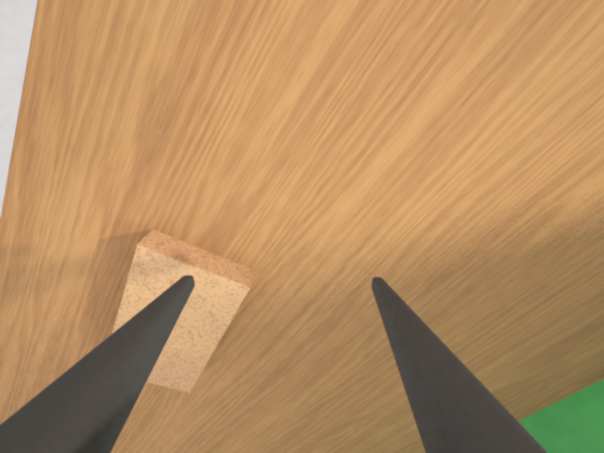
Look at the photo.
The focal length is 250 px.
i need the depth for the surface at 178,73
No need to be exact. 0.18 meters.
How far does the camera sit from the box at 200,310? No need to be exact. 0.25 meters.
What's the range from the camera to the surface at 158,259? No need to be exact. 0.22 meters.
